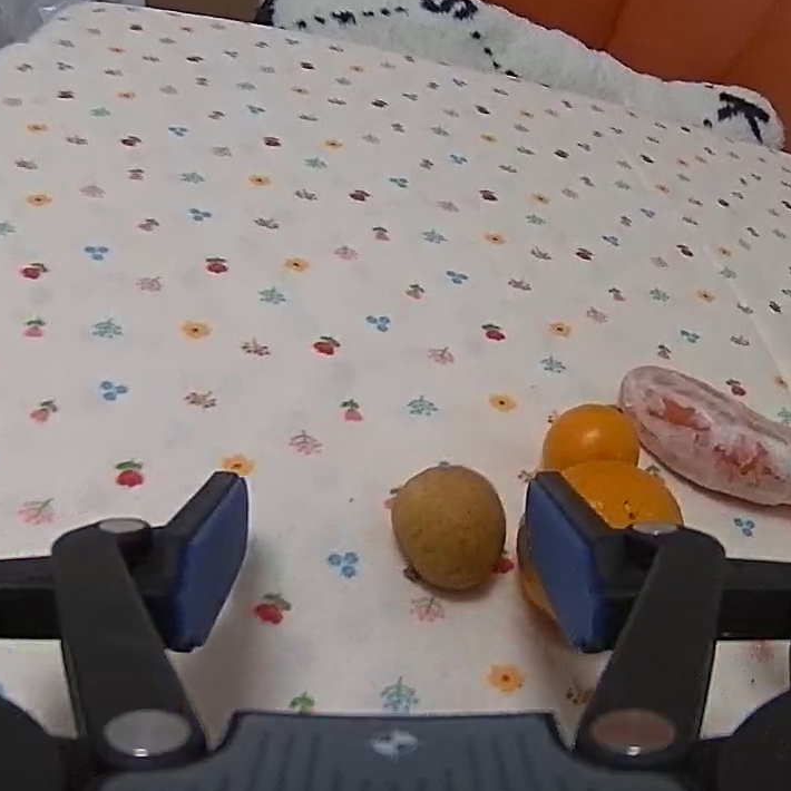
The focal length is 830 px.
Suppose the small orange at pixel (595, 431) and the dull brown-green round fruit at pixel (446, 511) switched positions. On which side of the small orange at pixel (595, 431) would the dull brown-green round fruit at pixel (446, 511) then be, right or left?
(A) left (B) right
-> (B) right
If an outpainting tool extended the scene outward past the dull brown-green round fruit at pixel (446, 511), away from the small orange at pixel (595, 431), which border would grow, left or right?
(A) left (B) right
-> (A) left
